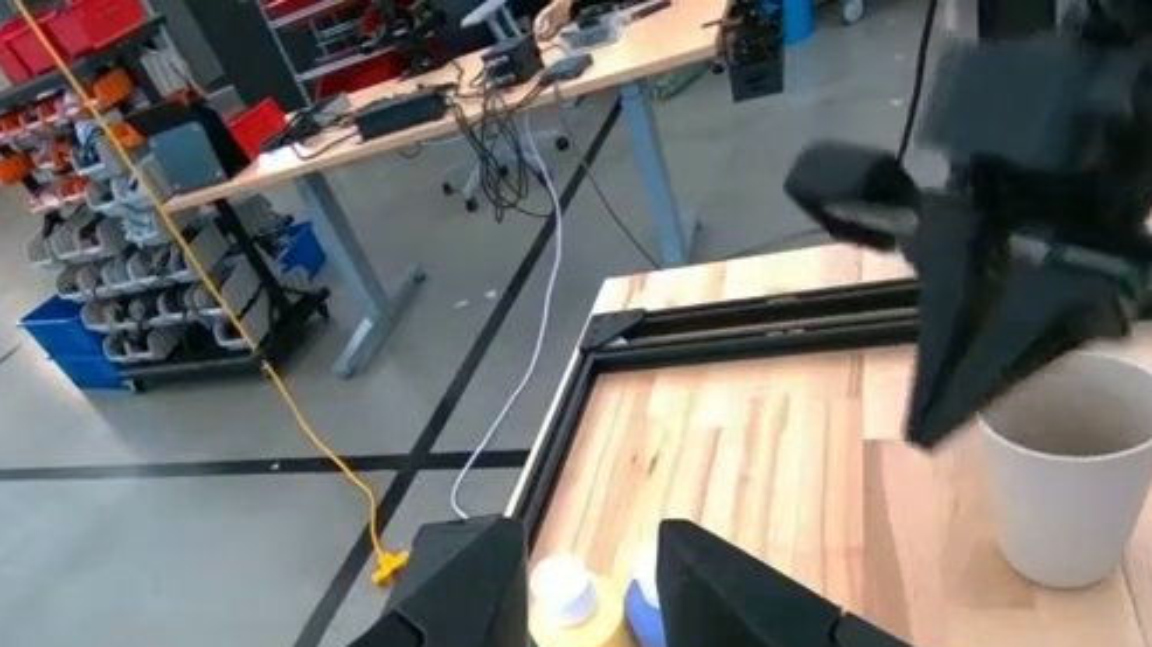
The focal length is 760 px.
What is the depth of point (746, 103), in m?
3.458
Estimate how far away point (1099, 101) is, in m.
0.207
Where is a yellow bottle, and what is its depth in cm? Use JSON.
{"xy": [580, 631], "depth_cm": 35.8}
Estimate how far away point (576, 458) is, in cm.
67.9
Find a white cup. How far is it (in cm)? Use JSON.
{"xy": [1078, 428], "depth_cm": 41.2}
